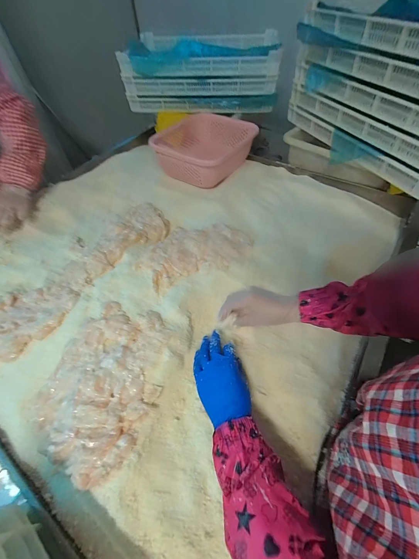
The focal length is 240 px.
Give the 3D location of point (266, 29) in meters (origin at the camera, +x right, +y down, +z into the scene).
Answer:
(0.230, -1.015, 0.981)

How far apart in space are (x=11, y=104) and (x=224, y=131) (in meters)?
0.65

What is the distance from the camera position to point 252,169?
82.3cm

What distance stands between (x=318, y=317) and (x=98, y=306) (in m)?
0.39

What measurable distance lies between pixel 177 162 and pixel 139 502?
2.471 ft

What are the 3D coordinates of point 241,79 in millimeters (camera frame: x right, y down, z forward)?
(119, -739, 891)

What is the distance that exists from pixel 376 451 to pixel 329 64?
90.3 centimetres

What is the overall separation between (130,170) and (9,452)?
75.3cm

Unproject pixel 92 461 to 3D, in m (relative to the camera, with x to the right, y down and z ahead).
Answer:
(-0.159, 0.246, 0.327)

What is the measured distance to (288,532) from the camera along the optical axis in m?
0.22

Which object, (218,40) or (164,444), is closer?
(164,444)

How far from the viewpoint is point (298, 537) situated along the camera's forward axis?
0.22 m

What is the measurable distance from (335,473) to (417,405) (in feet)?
0.44

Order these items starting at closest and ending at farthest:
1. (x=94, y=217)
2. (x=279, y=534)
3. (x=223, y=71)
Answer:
(x=279, y=534) < (x=94, y=217) < (x=223, y=71)

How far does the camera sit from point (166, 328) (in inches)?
16.96

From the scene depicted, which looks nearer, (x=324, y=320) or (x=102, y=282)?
(x=324, y=320)

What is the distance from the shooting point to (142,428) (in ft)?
1.20

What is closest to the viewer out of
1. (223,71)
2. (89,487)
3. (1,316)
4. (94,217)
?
(89,487)

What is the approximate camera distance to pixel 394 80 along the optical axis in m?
0.55

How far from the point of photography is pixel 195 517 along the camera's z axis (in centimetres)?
32.2

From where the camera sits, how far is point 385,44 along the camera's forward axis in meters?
0.54

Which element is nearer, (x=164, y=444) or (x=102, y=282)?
(x=164, y=444)

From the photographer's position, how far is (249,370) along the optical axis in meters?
0.41
